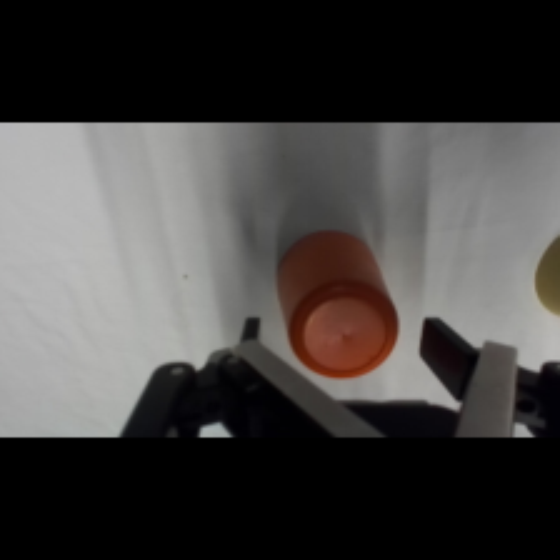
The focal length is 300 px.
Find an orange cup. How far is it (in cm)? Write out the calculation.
Location: (341, 318)
Endpoints: (286, 321), (386, 288)
Apparent size = √((386 - 286)² + (321 - 288)²) = 105 px
Real size ≈ 5.4 cm
Distance from the camera = focal length · real size / apparent size = 300 · 5.4 / 105 = 15.4 cm
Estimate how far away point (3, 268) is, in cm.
23.6
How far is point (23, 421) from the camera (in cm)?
28.3
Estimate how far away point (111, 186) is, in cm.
21.3
